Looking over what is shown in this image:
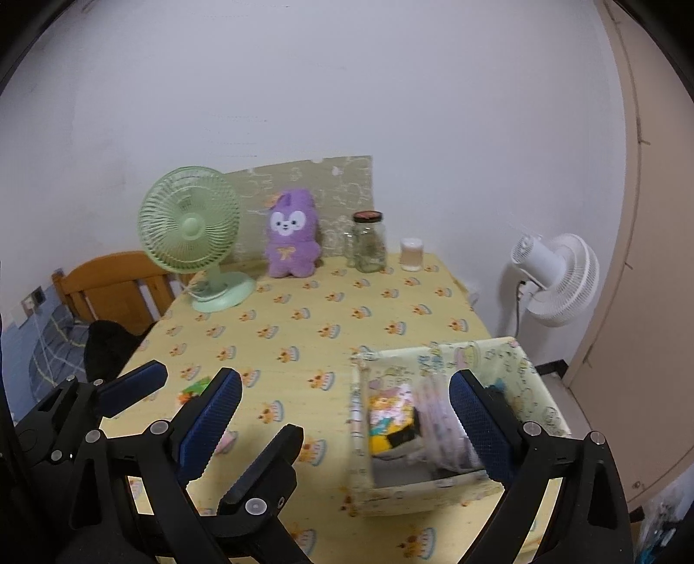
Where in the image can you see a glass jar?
[368,243]

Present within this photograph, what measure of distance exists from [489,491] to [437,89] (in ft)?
2.660

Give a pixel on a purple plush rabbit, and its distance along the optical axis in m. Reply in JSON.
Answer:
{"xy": [291, 239], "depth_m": 0.629}

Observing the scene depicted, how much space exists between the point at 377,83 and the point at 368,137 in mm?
159

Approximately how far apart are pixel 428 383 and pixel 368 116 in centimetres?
62.6

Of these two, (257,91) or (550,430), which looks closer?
(550,430)

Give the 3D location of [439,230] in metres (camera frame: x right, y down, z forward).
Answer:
(0.274, -0.195, 0.725)

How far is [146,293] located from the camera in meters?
0.800

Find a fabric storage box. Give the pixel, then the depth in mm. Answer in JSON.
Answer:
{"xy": [537, 391], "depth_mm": 209}

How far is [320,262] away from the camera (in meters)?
0.739

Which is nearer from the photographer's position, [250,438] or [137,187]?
[250,438]

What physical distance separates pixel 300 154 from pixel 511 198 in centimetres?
62.9

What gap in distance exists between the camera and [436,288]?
575 mm

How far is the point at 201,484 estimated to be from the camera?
8.99 inches

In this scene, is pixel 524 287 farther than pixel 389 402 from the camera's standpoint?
Yes

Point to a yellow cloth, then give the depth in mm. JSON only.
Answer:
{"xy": [304, 347], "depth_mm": 445}

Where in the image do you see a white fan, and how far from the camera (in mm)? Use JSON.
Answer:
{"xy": [559, 278], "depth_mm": 567}

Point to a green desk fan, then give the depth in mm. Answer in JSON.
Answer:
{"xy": [191, 226], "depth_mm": 421}

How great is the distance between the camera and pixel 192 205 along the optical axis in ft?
1.365

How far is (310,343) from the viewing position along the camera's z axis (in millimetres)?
453

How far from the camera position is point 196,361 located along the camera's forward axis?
422 millimetres

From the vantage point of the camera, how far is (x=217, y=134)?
0.567 m

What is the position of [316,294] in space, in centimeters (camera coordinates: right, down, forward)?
(-6.2, -0.7, 59.1)
